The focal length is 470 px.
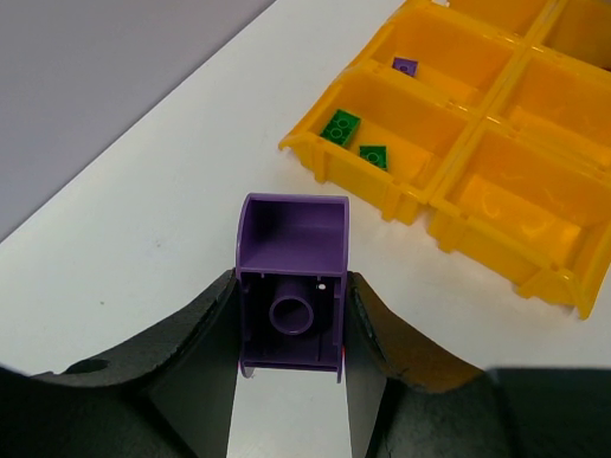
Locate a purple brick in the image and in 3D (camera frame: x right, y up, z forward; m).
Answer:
(294, 270), at (-0.003, -0.011, 0.129)

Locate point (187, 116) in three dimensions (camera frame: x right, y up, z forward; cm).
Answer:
(-14.8, 14.2, 58.4)

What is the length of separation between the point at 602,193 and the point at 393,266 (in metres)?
0.21

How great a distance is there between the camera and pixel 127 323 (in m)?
0.47

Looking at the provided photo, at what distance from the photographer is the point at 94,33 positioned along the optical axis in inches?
18.53

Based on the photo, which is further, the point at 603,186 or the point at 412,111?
the point at 412,111

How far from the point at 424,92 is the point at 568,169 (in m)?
0.16

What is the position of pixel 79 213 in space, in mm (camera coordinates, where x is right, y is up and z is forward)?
(-257, 18, 528)

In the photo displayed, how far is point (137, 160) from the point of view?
557 mm

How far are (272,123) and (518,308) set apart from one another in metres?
0.35

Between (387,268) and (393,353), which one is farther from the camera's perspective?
(387,268)

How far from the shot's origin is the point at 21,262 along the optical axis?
1.652 feet

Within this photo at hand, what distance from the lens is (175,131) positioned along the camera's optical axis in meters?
0.57

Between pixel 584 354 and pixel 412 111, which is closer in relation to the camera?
pixel 584 354

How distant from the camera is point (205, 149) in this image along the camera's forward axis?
22.09 inches

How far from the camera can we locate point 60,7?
0.43m

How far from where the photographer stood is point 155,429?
0.217ft

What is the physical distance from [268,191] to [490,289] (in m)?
0.26
